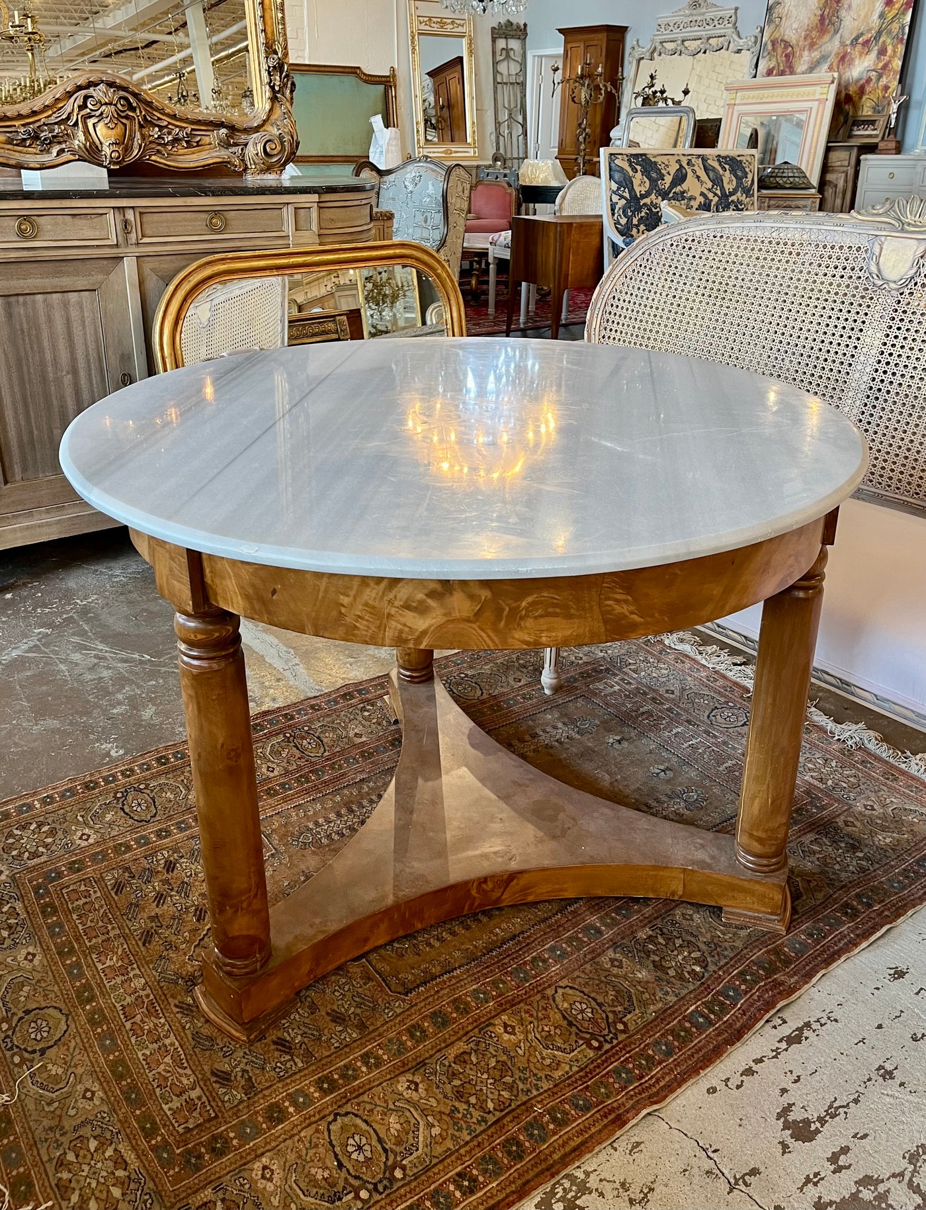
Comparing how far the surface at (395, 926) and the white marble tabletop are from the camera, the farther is the surface at (395, 926).
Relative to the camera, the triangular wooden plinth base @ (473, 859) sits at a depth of 1.85 m.
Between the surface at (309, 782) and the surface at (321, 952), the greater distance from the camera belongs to the surface at (309, 782).
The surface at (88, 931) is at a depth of 1.81 m.
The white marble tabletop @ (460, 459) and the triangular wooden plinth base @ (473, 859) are 0.65 m apart.
